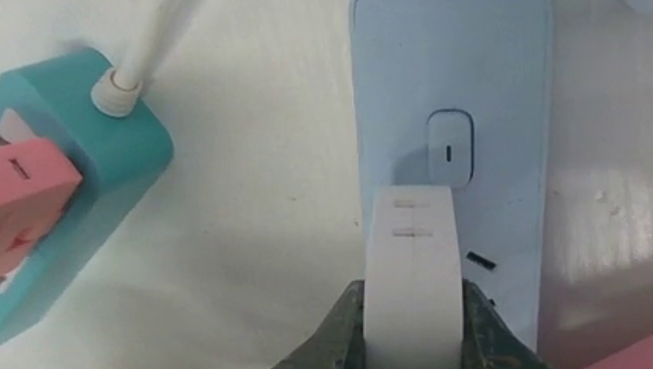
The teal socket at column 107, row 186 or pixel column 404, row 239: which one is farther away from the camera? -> My answer is the teal socket at column 107, row 186.
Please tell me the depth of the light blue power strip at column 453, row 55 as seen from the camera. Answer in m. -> The depth is 0.143 meters.
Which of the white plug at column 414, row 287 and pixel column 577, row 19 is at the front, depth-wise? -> The white plug at column 414, row 287, I think.
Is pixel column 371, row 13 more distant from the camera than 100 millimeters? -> yep
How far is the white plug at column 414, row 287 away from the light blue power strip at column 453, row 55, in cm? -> About 5.5 centimeters apart.
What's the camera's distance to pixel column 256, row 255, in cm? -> Looks like 24.3 centimeters.
